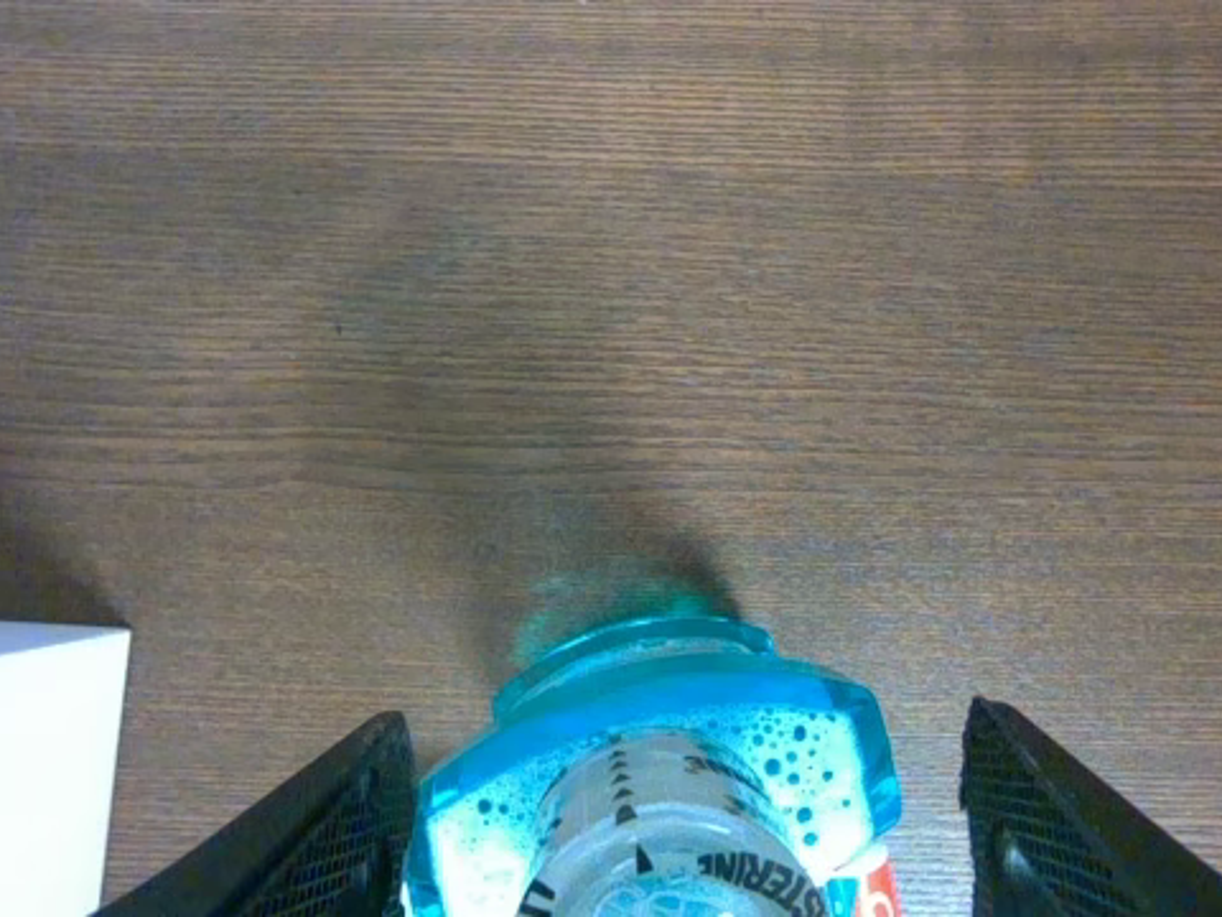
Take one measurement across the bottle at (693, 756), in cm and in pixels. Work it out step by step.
Real size ≈ 6.5 cm
Edges: (456, 756), (889, 756)
Size in the image = 889 − 456 = 433 px
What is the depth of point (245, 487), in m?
0.25
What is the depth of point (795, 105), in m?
0.27
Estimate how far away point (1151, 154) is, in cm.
27.5
